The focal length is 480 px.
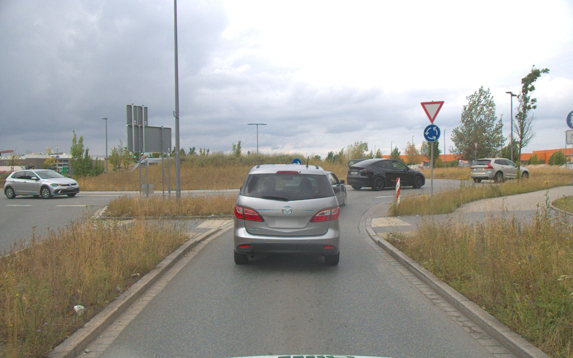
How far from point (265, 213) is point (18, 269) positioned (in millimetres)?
3279

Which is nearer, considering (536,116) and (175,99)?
(175,99)

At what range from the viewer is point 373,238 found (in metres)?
10.8

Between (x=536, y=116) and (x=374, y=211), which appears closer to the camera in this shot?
(x=374, y=211)

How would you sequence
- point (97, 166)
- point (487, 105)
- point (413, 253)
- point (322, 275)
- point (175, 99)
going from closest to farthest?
point (322, 275) < point (413, 253) < point (175, 99) < point (487, 105) < point (97, 166)

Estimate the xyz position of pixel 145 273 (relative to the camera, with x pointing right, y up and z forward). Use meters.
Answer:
(-1.97, -1.26, 6.78)

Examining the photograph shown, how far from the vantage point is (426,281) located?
22.2 feet

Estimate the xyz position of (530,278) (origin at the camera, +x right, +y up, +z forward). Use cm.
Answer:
(260, -101, 513)

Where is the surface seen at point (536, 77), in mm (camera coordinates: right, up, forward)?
(12956, 5032, 24911)

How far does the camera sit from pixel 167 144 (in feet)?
58.4

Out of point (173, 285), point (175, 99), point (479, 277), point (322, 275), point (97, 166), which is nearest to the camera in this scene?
point (479, 277)

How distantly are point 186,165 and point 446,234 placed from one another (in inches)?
1117

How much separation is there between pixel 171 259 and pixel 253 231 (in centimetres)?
154

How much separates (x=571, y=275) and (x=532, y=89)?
76.7 feet

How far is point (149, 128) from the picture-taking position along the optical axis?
17.2 meters

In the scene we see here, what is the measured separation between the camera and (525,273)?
4901mm

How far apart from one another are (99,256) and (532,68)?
24.6 m

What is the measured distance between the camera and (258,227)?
24.0 feet

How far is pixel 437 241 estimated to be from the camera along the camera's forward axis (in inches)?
307

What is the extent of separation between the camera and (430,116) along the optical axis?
17040 mm

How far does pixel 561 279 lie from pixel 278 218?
4030 mm

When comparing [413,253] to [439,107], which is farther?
[439,107]

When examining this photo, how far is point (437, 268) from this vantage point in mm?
6727
